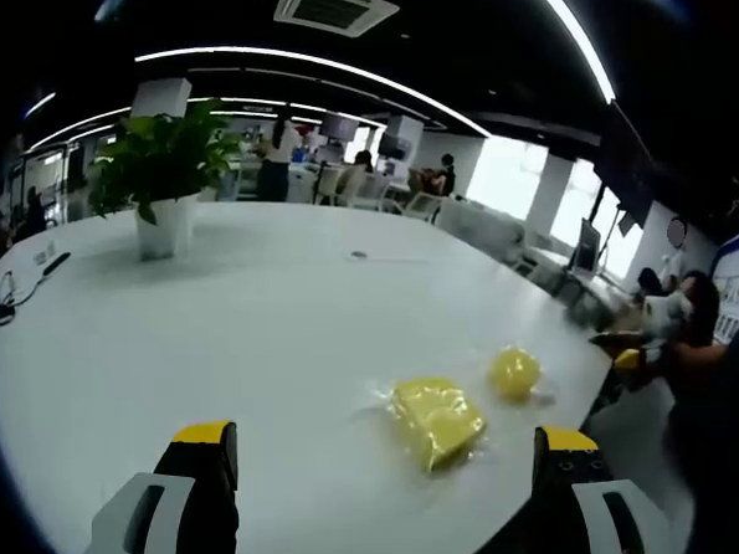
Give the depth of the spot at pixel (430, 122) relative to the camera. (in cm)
546.0 centimeters.
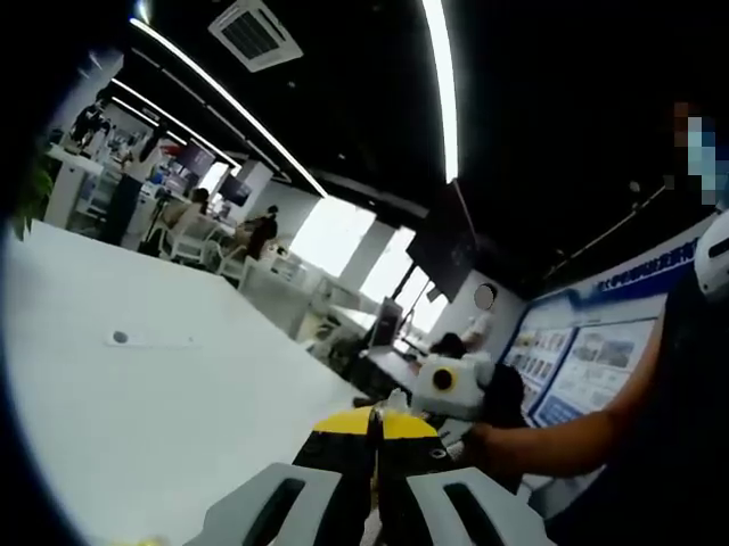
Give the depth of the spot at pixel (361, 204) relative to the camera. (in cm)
511.7 centimeters.
